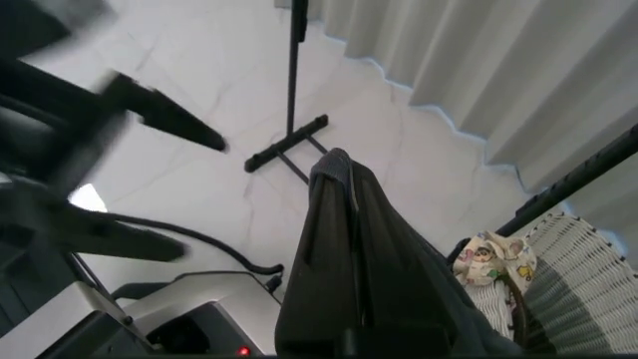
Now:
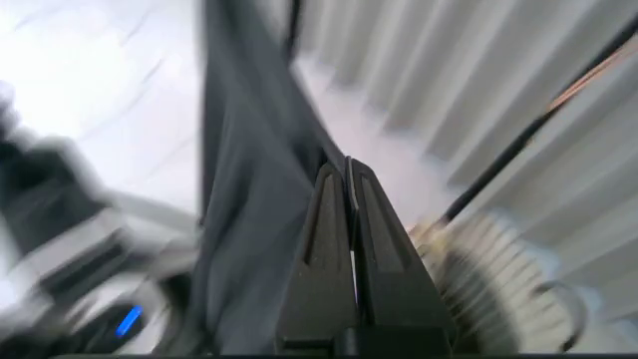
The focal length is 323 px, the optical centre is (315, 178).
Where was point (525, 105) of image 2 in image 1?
[593, 67]
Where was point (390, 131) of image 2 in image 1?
[416, 109]
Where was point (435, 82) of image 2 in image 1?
[469, 48]
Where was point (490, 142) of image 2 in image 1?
[543, 115]
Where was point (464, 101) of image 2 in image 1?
[508, 68]
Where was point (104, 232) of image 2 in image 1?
[72, 321]
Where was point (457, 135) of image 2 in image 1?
[498, 108]
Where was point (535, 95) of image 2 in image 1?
[608, 53]
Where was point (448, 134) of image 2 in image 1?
[487, 108]
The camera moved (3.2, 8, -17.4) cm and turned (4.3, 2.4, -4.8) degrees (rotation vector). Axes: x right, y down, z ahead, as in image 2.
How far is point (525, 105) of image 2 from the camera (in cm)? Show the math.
Match in image 1: (593, 67)
Lens distortion: small
With the camera's turn undone = (593, 67) rotated by (-4.3, -2.4, 4.8) degrees = (572, 118)
Shift in x = 572 - 525 = 47 px
Pixels from centre = 572 - 315 = 257 px
Depth = (focal length · move right - pixels from centre · move ahead) / shift = (323 · 3.2 - 257 · (-17.4)) / 47 = (1033.6 - (-4471.8)) / 47 = 5505.4 / 47 = 117.1 cm
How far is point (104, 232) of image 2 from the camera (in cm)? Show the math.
Match in image 1: (72, 321)
Lens distortion: small
With the camera's turn undone = (72, 321) rotated by (-4.3, -2.4, 4.8) degrees = (28, 333)
Shift in y = 333 - 232 = 101 px
Pixels from centre = 333 - 178 = 155 px
Depth = (focal length · move down - pixels from centre · move ahead) / shift = (323 · 8 - 155 · (-17.4)) / 101 = (2584 - (-2697)) / 101 = 5281 / 101 = 52.3 cm
